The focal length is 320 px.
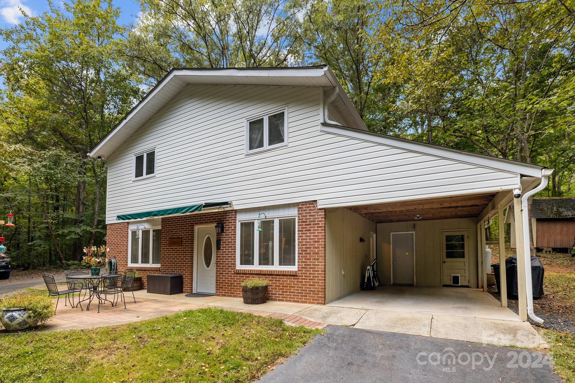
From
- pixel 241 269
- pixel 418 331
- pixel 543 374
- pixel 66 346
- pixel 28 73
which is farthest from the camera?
pixel 28 73

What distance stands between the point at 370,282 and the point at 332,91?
626 centimetres

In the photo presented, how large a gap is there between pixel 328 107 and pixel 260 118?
6.39 ft

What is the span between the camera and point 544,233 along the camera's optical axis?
17438 millimetres

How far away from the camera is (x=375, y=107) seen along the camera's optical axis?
1909cm

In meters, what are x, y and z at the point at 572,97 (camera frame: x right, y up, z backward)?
(8.30, 2.73, -9.34)

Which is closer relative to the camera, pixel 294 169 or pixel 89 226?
pixel 294 169

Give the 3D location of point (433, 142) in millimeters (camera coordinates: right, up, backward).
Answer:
(8168, 2746, -17953)

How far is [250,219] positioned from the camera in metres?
8.97

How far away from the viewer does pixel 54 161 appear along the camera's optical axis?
17.8 metres

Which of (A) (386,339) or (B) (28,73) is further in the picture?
(B) (28,73)

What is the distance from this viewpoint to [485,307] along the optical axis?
732 centimetres

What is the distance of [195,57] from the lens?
63.0ft

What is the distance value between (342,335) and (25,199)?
21.2 meters

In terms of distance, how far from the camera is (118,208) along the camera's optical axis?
42.1ft

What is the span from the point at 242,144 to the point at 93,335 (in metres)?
5.85

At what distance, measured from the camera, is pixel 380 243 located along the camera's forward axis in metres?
13.2

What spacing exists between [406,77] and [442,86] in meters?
2.25

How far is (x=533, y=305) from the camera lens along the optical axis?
6.81m

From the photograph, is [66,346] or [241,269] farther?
[241,269]

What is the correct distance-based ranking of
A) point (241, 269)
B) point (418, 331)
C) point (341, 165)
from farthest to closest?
point (241, 269), point (341, 165), point (418, 331)

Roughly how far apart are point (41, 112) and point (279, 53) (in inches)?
549

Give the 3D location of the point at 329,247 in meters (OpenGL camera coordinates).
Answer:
(1.03, -1.39, -7.94)
